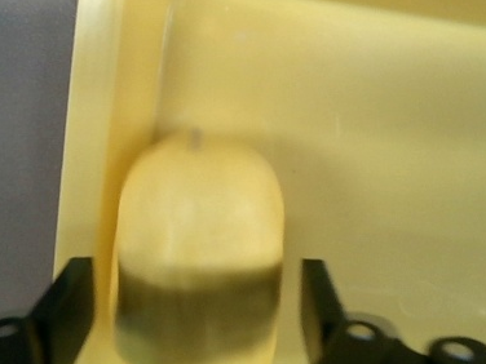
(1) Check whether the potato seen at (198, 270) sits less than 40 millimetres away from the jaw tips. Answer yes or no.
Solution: Yes
